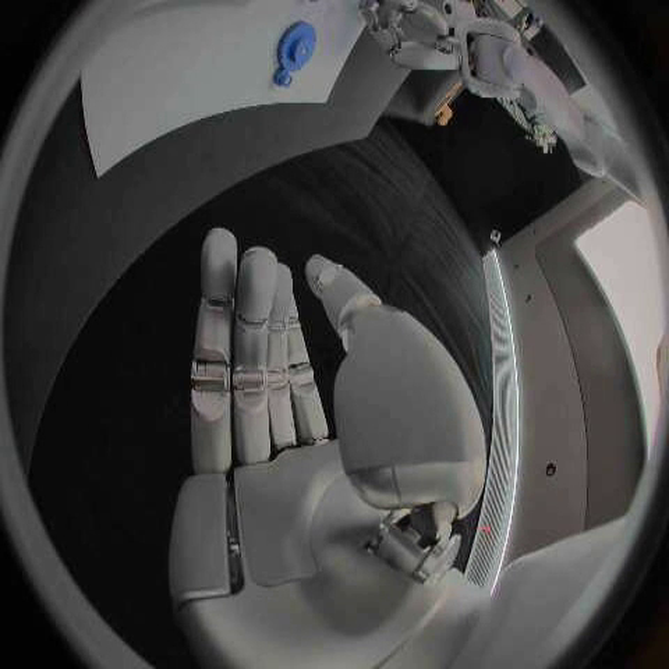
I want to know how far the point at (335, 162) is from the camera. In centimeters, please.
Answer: 92.4 cm
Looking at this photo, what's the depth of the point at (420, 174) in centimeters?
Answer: 152.6 cm
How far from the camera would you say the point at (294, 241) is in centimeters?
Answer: 69.5 cm
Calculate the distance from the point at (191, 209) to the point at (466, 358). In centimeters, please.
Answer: 162.5 cm
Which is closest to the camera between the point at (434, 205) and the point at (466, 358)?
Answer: the point at (466, 358)
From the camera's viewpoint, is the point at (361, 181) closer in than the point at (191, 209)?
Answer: no
